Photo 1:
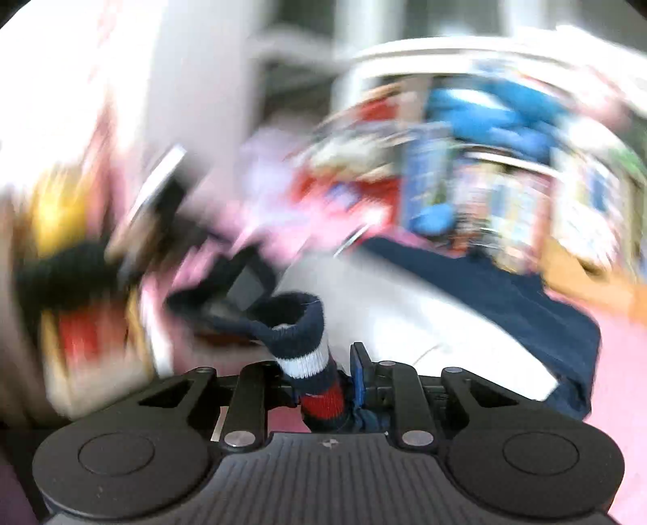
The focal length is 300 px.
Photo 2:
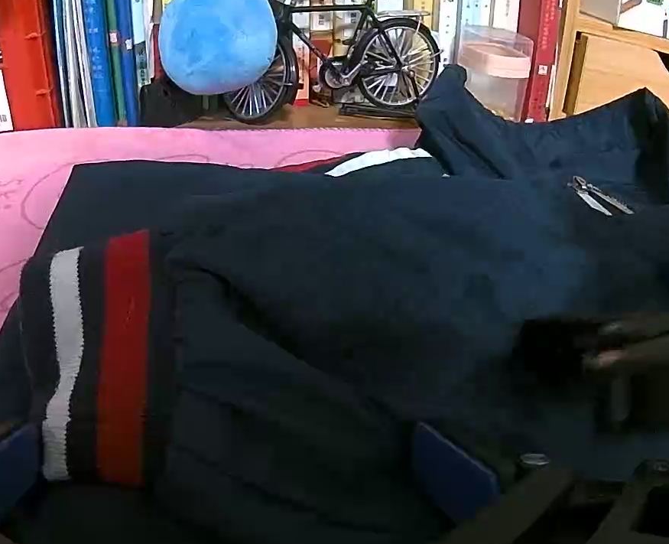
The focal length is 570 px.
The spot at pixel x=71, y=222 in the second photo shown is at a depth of 20.8 cm.
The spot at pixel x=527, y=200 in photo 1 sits 53.1 cm from the camera.
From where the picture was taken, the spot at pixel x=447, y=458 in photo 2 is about 11.3 cm away.
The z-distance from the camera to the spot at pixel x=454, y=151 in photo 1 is 60.4 cm.
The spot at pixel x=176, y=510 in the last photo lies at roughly 11.6 cm from the camera.
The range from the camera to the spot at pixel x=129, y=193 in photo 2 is 22.3 cm.
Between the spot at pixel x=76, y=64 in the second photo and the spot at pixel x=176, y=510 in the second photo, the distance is 29.9 cm.
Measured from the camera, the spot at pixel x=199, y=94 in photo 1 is 60.5 cm away.
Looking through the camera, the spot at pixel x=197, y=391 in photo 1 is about 7.3 cm away.
